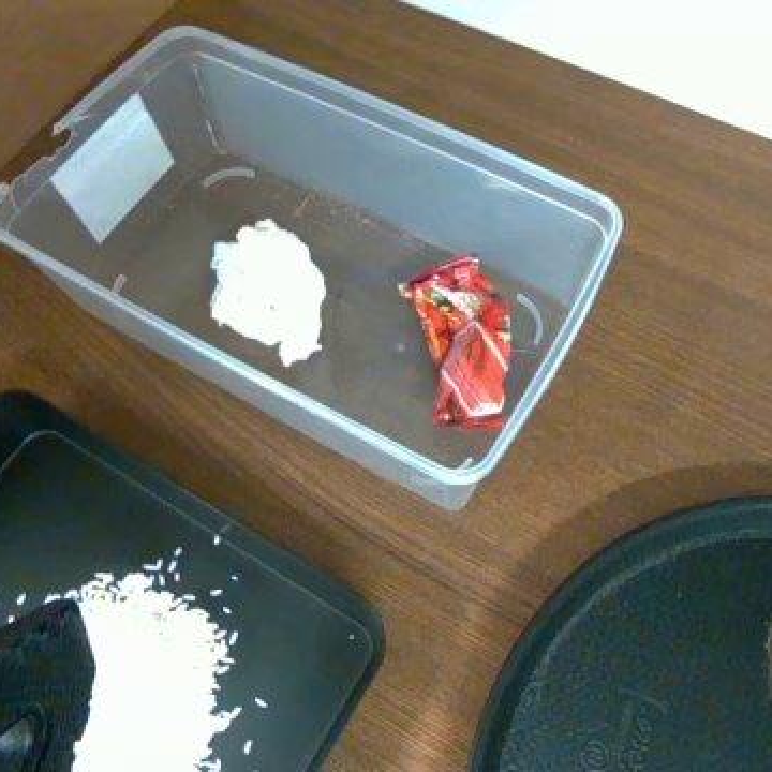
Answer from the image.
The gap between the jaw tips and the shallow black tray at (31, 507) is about 38.7 centimetres.
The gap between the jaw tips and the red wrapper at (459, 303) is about 34.4 centimetres.
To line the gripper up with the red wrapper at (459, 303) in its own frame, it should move 1.4 centimetres right and 7.0 centimetres down.
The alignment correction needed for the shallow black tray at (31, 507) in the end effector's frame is 23.5 centimetres left and 16.6 centimetres down.
